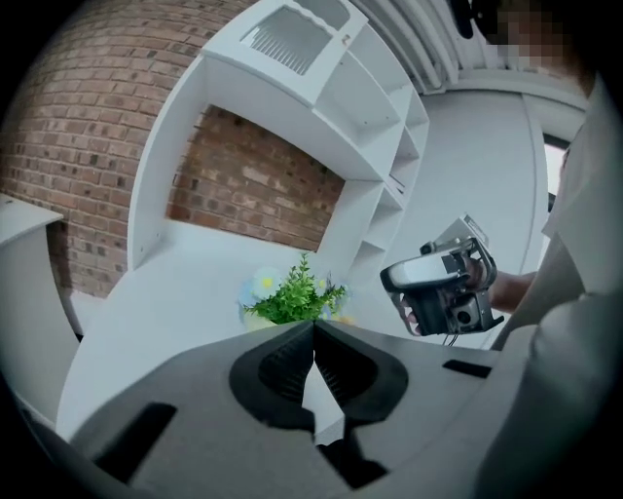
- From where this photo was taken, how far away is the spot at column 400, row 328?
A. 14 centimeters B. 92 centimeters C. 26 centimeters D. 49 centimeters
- D. 49 centimeters
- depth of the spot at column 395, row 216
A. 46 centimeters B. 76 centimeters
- B. 76 centimeters
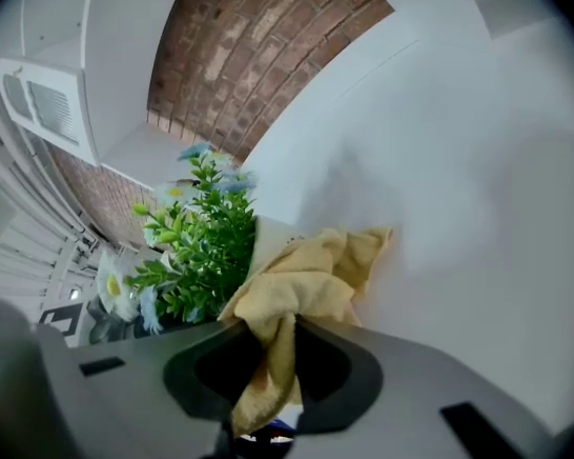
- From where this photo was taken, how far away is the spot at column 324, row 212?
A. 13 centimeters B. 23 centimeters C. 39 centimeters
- B. 23 centimeters
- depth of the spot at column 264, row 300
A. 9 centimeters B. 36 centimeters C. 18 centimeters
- A. 9 centimeters
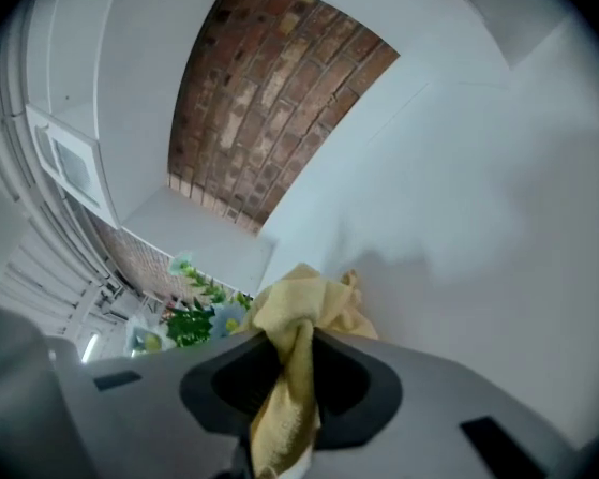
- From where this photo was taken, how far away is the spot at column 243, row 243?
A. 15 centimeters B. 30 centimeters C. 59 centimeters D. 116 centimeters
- C. 59 centimeters
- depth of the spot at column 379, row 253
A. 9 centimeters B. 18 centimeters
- B. 18 centimeters
